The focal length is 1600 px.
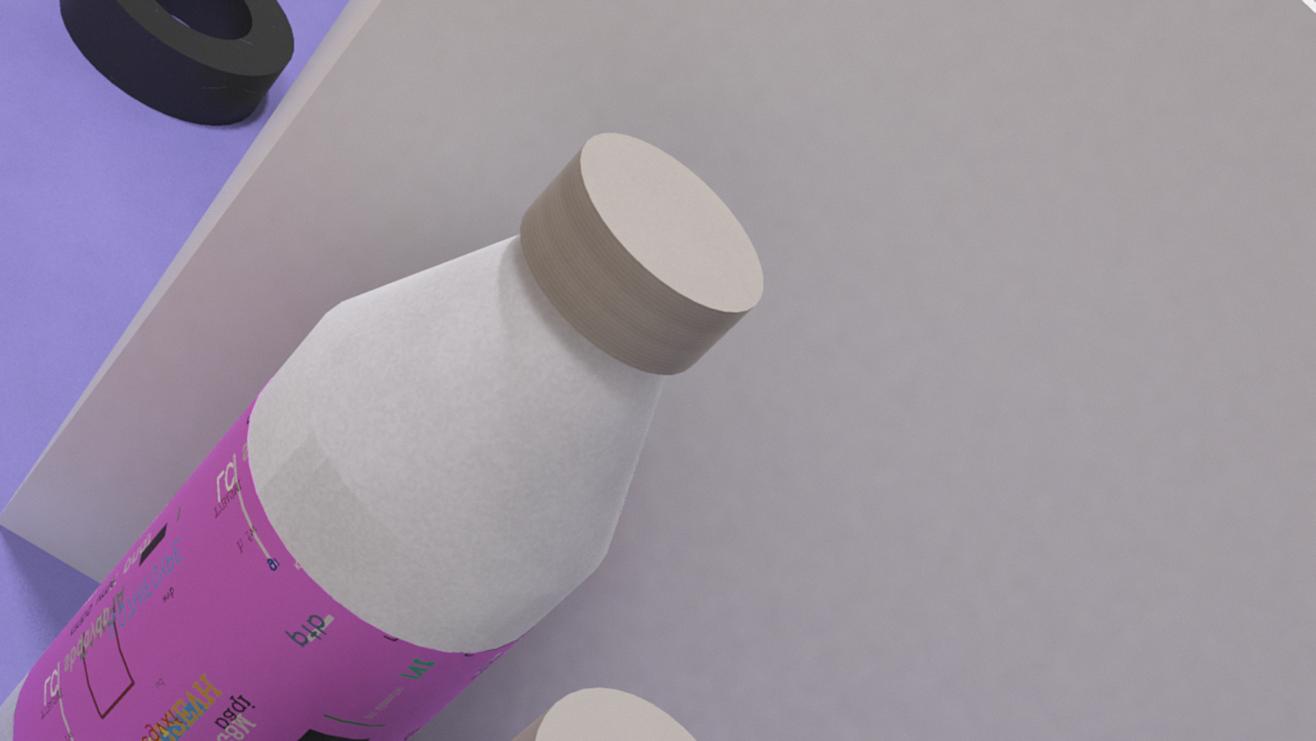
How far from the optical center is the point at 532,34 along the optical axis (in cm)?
23.3

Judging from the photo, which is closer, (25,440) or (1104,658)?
(1104,658)

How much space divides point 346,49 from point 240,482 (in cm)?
6.6

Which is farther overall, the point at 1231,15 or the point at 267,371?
the point at 267,371

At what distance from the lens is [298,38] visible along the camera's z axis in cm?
47.5

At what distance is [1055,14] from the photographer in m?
0.223

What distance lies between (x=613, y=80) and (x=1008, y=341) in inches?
2.97

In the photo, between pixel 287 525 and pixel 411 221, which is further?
pixel 411 221

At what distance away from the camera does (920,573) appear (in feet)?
0.932

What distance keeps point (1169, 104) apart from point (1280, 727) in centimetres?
13.1

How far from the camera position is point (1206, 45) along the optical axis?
22.4cm

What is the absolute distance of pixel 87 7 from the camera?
1.315 ft

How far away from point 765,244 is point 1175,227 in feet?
0.202

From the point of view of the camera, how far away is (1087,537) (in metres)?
0.276

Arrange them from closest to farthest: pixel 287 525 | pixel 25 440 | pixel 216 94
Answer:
pixel 287 525, pixel 25 440, pixel 216 94

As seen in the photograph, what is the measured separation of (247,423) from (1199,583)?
16.4 centimetres

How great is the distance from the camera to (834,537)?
11.08 inches

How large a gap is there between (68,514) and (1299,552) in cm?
22.0

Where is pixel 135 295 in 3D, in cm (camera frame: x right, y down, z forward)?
(-11.8, -1.7, 36.2)

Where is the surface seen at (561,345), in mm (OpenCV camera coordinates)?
(-12, -3, 202)

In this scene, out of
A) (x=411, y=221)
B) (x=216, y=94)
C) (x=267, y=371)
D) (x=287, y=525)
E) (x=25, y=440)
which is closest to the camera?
(x=287, y=525)

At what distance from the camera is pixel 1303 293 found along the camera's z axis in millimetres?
244

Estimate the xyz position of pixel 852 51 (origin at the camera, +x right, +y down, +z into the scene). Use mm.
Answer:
(28, -46, 229)
